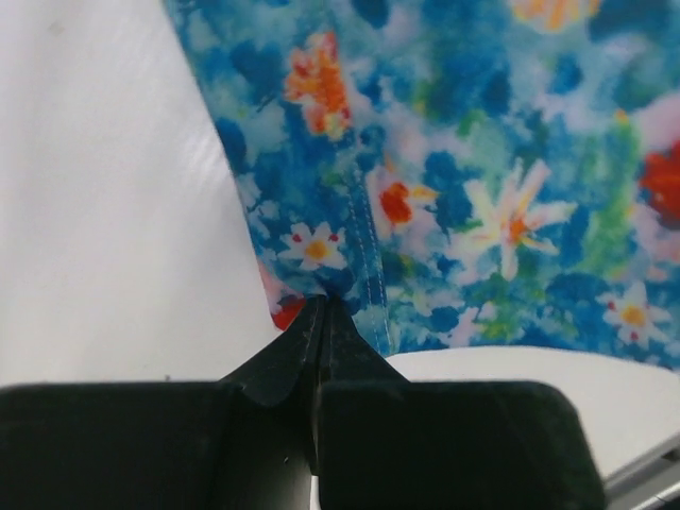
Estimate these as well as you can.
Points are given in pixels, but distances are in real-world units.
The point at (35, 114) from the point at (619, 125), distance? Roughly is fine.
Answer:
18 centimeters
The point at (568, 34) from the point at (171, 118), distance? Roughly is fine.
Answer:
12 centimeters
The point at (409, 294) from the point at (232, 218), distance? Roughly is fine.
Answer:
7 centimeters
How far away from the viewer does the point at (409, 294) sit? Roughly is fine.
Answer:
15 centimeters
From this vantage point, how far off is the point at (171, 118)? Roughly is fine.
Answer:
13 centimeters
